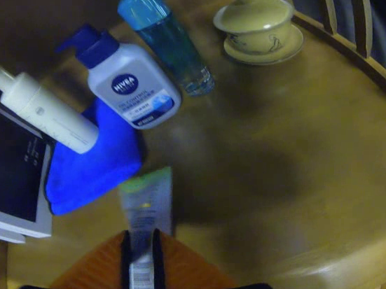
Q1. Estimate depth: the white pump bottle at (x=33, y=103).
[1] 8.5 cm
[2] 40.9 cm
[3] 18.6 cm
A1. 3

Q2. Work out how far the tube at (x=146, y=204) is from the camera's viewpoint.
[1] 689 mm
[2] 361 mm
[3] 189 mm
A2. 3

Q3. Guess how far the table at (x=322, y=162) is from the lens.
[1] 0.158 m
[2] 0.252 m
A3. 1

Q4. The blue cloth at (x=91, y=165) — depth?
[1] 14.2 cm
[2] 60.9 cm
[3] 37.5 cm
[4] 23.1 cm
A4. 4

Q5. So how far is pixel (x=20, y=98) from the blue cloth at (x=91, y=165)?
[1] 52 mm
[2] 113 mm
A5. 2

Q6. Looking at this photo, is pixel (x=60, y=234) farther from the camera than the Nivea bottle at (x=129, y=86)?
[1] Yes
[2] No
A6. 1

